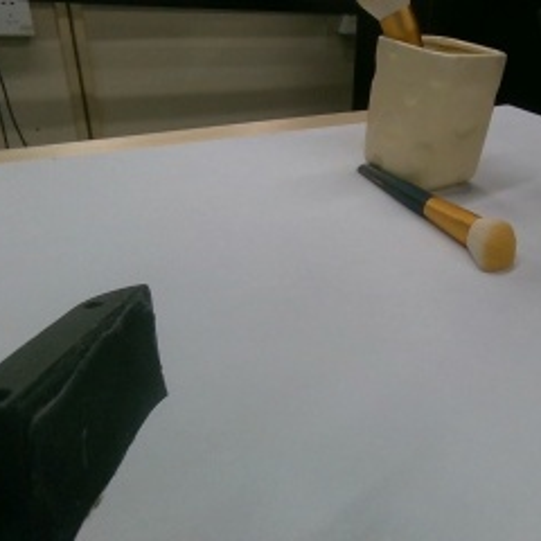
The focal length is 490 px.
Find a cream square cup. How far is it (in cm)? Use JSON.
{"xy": [436, 84], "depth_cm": 35.3}
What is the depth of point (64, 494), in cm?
6.6
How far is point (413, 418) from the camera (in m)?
0.205
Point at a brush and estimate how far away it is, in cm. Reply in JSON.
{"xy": [483, 233], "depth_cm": 31.2}
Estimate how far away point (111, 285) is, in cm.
25.9
